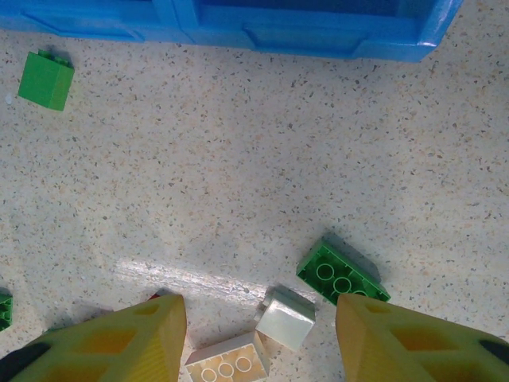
1. If something is placed just right of the green oblong brick @ (x=344, y=274) in the picture, is it on the side of the green oblong brick @ (x=344, y=274) that faces the cream studded brick @ (x=226, y=361)?
no
2. From the camera's view, which side of the gripper is the green oblong brick @ (x=344, y=274) on, left or right?
right
